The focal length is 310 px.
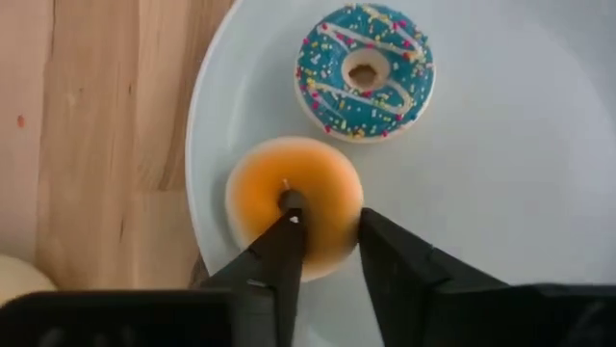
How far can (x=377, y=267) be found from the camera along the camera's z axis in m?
0.088

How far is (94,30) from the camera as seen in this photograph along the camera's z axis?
0.134m

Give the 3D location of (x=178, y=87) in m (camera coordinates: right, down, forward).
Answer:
(-0.053, -0.036, 0.130)

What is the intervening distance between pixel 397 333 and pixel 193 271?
0.266 ft

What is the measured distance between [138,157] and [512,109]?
147 millimetres

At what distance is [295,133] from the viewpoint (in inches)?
4.66

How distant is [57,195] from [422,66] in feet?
0.494

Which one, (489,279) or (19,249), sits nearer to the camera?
(489,279)

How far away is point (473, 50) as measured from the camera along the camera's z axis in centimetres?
11.7

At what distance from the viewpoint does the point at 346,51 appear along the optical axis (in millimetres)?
102

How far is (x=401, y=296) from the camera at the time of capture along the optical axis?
0.073m

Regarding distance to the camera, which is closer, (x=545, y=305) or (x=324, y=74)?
(x=545, y=305)

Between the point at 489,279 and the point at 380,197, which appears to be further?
the point at 380,197

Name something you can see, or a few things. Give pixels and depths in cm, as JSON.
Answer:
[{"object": "small orange donut", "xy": [293, 204], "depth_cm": 10.4}, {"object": "light blue plate", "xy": [500, 201], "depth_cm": 11.3}, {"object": "blue donut", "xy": [364, 71], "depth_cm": 10.6}]

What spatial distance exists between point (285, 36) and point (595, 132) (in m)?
0.113

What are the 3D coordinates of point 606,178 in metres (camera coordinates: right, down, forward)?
(0.101, 0.002, 0.104)

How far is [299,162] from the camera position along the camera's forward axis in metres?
0.101

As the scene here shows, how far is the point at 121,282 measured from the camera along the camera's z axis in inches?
4.91
